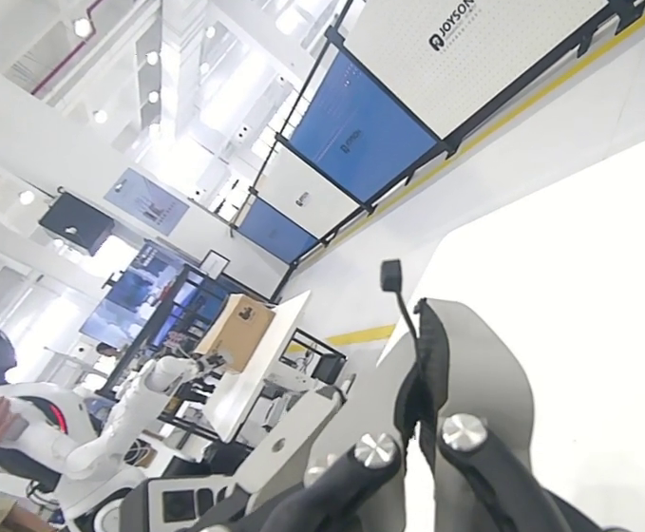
1. farther from camera: the point at x=109, y=39 or the point at x=174, y=389?
A: the point at x=109, y=39
B: the point at x=174, y=389
A
2. Measure the straight-line distance from the point at x=174, y=389 to the point at x=232, y=7.
A: 3.62 metres
B: 9.46 metres
C: 5.85 metres
C
3. Depth of the point at x=211, y=194 from the viewer?
A: 6.21 metres
B: 12.82 metres
C: 3.01 metres
A
